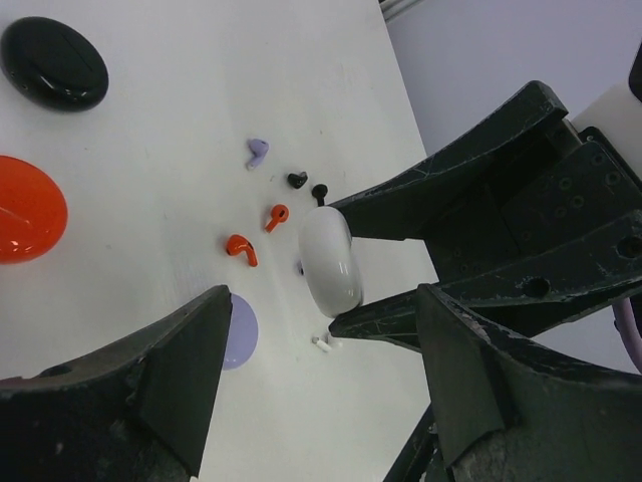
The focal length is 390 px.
To drag the lilac earbud near <259, 148> away from the red disc, should I pull it leftward in the picture? Answer: no
Towing the lilac earbud near <259, 148> and the red disc away from the lens together, is the red disc the trailing one? Answer: yes
If the gripper must move toward the red disc, should it shift left or right in this view? Answer: left
In the OpenGL convention, where the camera looks down the negative z axis, which object has the more negative z value, the red disc or the lilac earbud near <259, 148>? Answer: the lilac earbud
